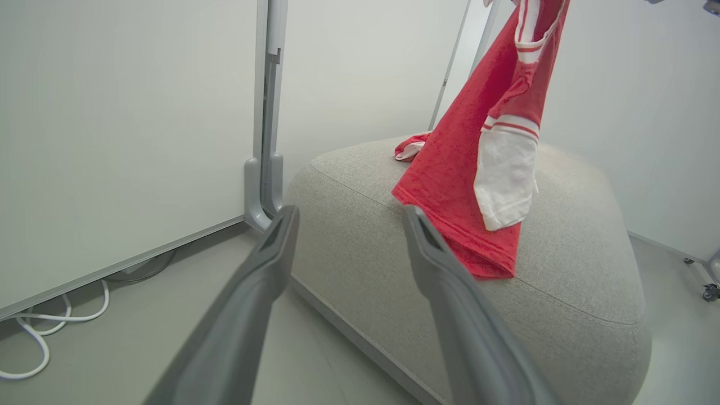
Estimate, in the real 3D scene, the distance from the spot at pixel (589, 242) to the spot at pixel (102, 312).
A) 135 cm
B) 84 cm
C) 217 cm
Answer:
B
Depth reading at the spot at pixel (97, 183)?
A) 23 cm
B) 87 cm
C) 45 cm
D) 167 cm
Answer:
C
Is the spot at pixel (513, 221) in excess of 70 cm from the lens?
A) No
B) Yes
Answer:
A
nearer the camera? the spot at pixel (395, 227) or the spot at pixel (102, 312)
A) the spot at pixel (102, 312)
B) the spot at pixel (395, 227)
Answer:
B
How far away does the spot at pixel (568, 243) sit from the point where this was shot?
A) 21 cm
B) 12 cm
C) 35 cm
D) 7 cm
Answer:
C
